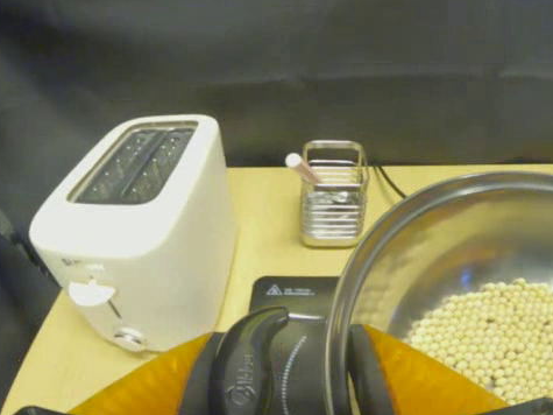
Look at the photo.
* **point (275, 13) depth:** 432 mm
* **measured depth of point (460, 105):** 514 mm
* **depth reading for point (201, 396):** 104 mm
* **point (128, 304) distance from lens:** 273 mm
